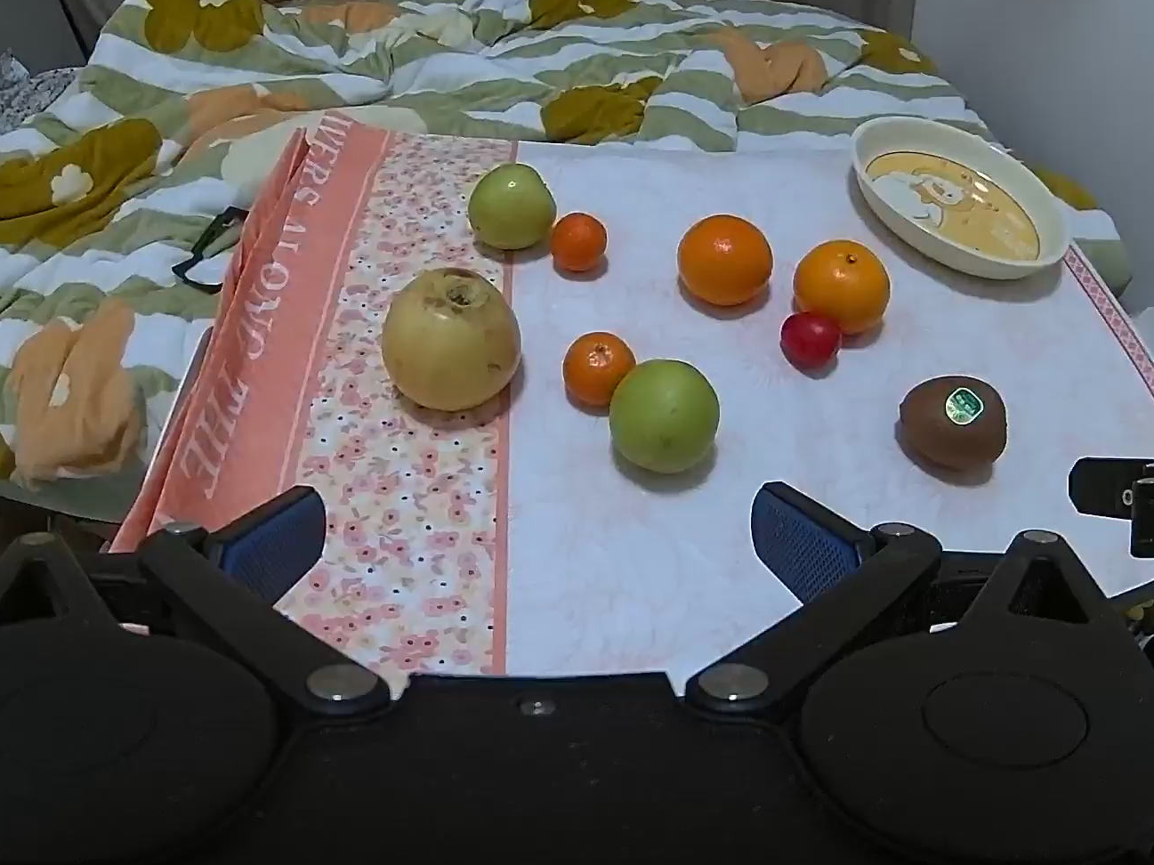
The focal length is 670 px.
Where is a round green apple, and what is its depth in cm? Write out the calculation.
Pixel: (667, 404)
Endpoints: (646, 469), (682, 361)
Apparent size = √((682 - 646)² + (469 - 361)²) = 114 px
Actual size ≈ 5.2 cm
Depth = focal length × actual size / apparent size = 670 × 5.2 / 114 = 30.6 cm
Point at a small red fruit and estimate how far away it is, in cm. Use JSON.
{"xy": [811, 340], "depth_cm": 34.4}
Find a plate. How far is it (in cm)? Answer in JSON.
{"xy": [954, 195], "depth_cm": 46.7}
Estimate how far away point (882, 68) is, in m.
1.050
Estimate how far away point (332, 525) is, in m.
0.299
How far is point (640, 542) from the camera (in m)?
0.290
